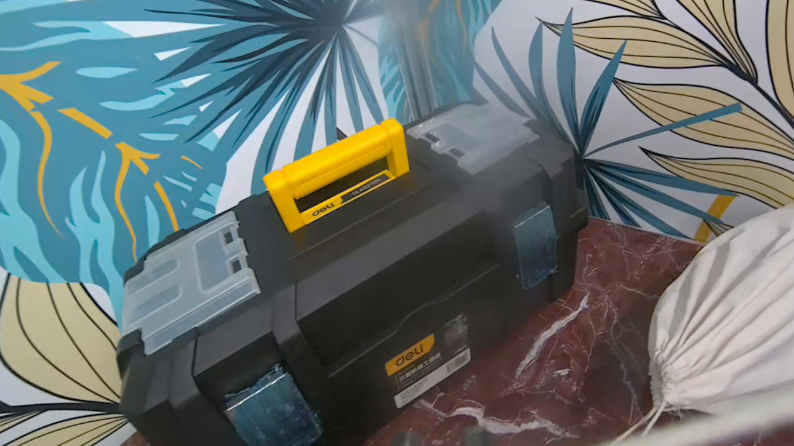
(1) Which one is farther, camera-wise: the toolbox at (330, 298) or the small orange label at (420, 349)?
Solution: the small orange label
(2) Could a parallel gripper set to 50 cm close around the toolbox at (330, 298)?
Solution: yes
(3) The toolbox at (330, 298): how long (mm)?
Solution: 393 mm
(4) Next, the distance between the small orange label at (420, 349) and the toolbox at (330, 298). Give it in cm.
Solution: 11 cm
